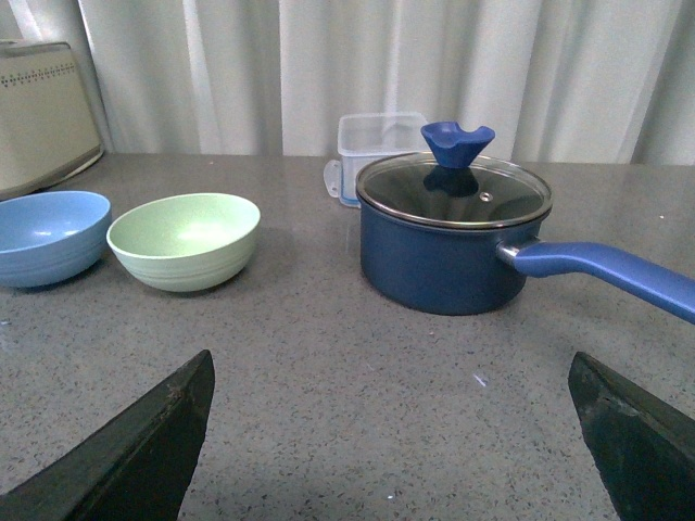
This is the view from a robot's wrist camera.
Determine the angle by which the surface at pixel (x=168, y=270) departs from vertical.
13 deg
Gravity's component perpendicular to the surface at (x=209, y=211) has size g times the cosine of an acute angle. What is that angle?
74 deg
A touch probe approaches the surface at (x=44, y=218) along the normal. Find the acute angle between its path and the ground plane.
28 deg
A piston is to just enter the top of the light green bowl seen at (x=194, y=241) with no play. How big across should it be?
4.8 inches
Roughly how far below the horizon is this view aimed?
30 deg
